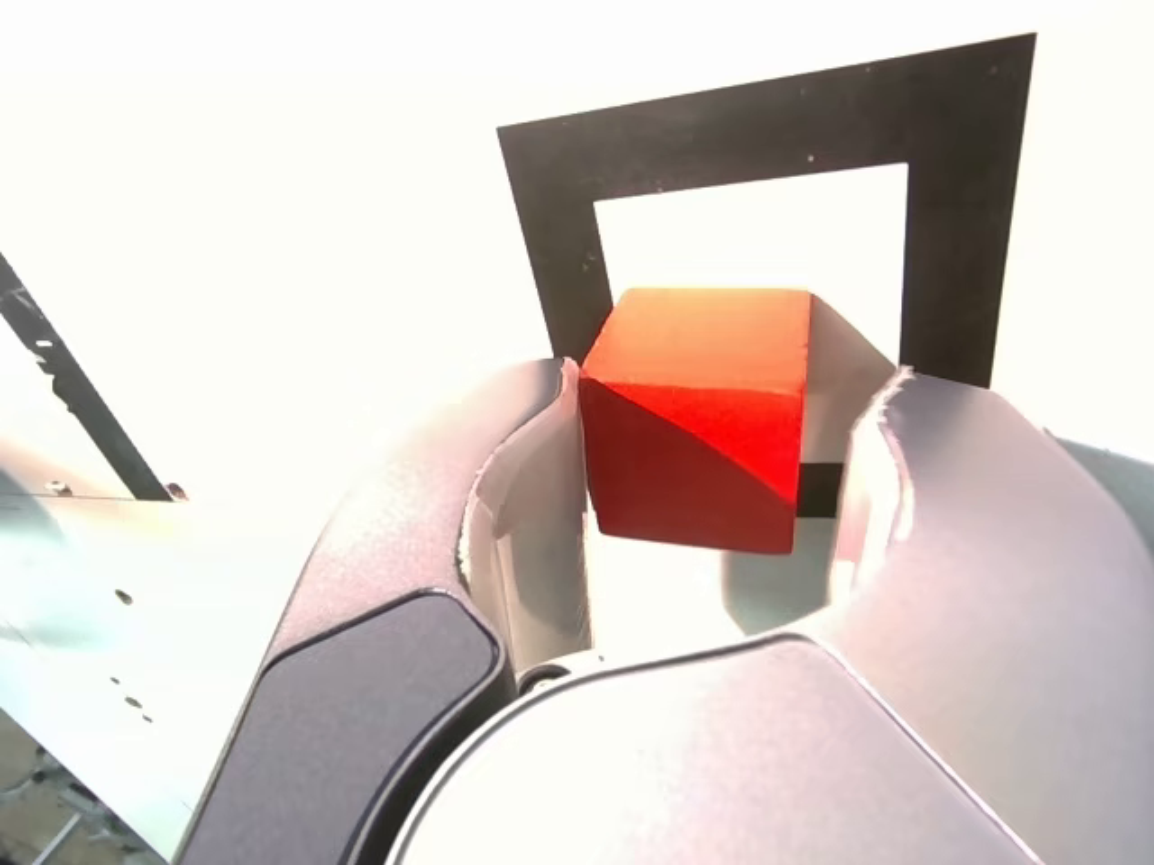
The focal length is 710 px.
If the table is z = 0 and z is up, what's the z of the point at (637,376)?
4.8 cm
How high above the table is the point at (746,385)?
4.9 cm
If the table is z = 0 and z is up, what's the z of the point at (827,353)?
0.0 cm
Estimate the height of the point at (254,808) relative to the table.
12.7 cm
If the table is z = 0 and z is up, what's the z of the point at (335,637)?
11.0 cm
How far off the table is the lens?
14.5 cm
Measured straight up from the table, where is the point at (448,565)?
9.9 cm
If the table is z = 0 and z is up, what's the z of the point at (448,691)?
11.3 cm
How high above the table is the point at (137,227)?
0.0 cm
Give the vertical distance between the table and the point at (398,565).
10.0 cm
